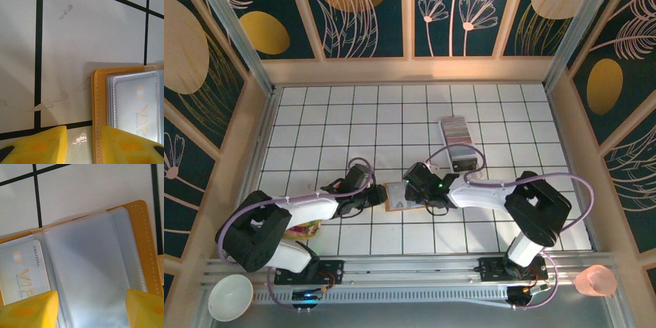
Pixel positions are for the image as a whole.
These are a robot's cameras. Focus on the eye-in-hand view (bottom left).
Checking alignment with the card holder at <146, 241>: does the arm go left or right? right
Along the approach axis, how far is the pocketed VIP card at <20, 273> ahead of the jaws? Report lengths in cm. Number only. 3.5
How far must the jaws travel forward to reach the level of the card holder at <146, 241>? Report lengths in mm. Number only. 21
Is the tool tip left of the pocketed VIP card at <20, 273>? No
